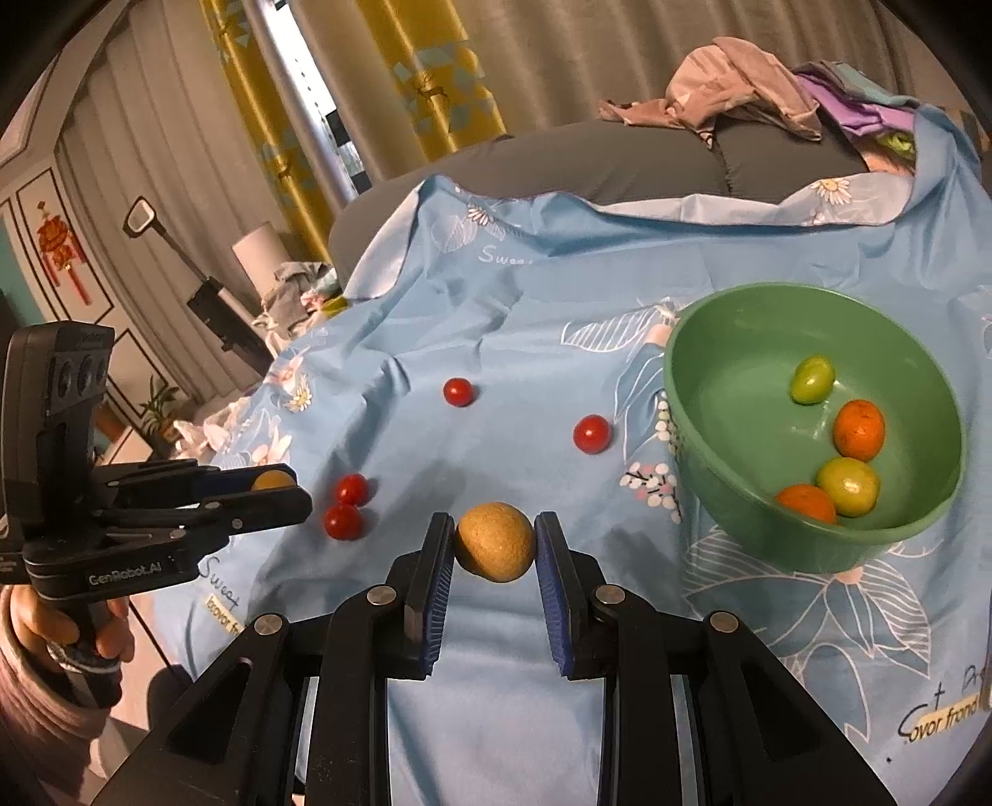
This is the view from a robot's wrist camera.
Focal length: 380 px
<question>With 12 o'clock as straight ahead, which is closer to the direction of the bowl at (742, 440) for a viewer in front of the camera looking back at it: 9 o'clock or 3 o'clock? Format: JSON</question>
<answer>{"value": "9 o'clock"}</answer>
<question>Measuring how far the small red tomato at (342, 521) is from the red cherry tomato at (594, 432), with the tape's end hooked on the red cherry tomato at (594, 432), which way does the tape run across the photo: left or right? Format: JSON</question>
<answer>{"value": "left"}</answer>
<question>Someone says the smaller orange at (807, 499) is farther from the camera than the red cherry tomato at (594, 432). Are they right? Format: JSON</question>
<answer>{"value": "no"}</answer>
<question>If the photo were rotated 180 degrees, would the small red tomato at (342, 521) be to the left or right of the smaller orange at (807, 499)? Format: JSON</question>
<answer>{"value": "right"}</answer>
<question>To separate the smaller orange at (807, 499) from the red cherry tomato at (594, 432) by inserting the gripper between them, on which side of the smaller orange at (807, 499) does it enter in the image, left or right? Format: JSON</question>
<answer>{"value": "left"}</answer>
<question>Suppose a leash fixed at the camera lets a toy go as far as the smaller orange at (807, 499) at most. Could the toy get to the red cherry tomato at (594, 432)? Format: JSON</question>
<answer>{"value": "no"}</answer>
